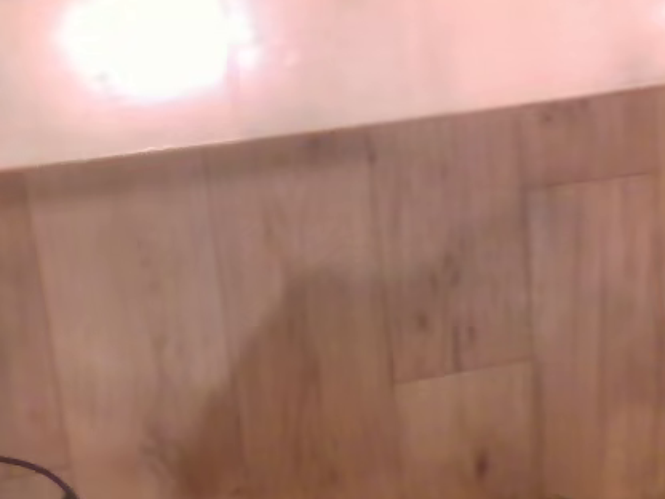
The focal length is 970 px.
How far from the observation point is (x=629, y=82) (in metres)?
0.341

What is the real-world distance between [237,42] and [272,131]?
0.033 meters

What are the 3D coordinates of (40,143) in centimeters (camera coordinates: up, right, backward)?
(3.7, -10.2, -34.8)

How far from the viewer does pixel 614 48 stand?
13.50 inches

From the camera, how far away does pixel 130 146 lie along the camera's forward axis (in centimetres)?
35.1

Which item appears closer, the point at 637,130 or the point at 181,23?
the point at 181,23

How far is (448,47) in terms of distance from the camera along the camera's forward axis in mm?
371

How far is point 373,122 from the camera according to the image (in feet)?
1.208

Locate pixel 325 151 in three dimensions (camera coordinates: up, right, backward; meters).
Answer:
(0.038, -0.003, -0.381)

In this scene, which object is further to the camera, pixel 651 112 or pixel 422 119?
pixel 651 112

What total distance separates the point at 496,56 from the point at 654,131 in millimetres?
88

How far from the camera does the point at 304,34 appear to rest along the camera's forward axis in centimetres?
35.9

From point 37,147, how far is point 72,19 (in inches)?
1.80

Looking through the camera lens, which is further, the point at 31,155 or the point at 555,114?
the point at 555,114

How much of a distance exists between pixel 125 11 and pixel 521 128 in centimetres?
16.2

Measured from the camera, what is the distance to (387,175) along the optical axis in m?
0.388

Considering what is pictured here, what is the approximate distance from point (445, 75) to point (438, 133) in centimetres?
2.7

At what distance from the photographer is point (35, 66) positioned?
345mm

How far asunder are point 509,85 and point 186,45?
0.115 m

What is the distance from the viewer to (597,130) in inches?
16.11

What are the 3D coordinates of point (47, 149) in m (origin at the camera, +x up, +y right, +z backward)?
(0.035, -0.100, -0.348)
